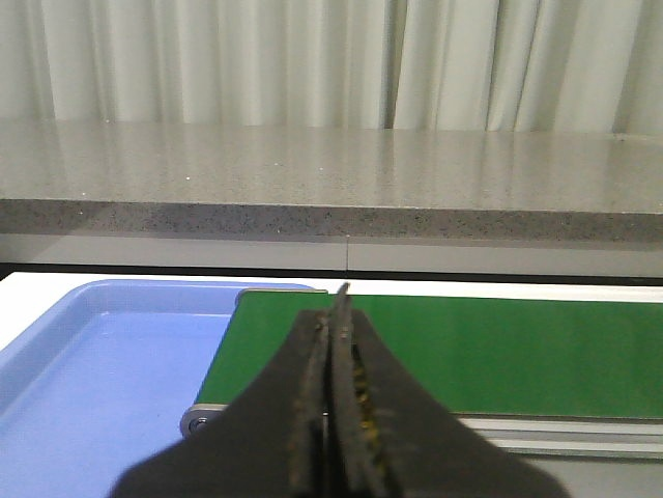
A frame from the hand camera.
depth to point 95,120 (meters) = 1.063
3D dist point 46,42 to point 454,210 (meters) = 0.880
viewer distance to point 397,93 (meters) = 1.020
